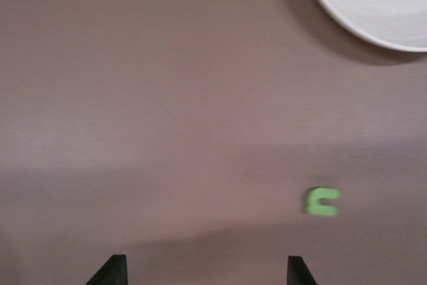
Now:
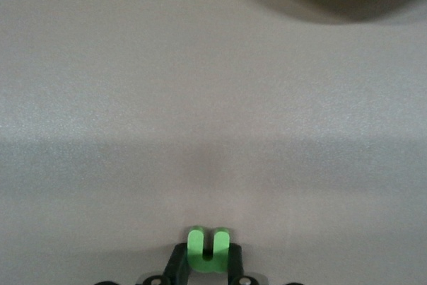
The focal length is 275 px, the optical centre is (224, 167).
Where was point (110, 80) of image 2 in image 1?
[251, 112]
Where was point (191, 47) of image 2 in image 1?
[301, 87]
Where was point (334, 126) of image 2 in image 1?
[395, 131]
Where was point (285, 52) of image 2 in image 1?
[361, 86]
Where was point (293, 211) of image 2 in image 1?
[372, 188]
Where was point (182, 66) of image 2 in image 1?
[296, 99]
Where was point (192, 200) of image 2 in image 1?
[307, 186]
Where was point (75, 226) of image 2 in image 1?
[231, 209]
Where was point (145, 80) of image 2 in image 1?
[273, 110]
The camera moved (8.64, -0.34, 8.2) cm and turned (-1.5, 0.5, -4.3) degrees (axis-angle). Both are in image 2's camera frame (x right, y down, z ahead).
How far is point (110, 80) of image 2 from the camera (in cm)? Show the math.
Match in image 1: (251, 112)
Lens distortion: small
Corrected for the turn = (251, 112) rotated by (1.5, -0.5, 4.3) degrees = (253, 107)
Shift in x = 253 - 110 = 143 px
Pixels from centre = 253 - 224 = 29 px
Depth = (focal length * move right - pixels from centre * move ahead) / shift = (275 * 8.64 - 29 * 8.2) / 143 = (2376 - 237.8) / 143 = 2138.2 / 143 = 15.0 cm
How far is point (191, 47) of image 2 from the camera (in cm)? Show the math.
Match in image 1: (301, 87)
Lens distortion: small
Corrected for the turn = (301, 87) rotated by (1.5, -0.5, 4.3) degrees = (305, 85)
Shift in x = 305 - 191 = 114 px
Pixels from centre = 305 - 224 = 81 px
Depth = (focal length * move right - pixels from centre * move ahead) / shift = (275 * 8.64 - 81 * 8.2) / 114 = (2376 - 664.2) / 114 = 1711.8 / 114 = 15.0 cm
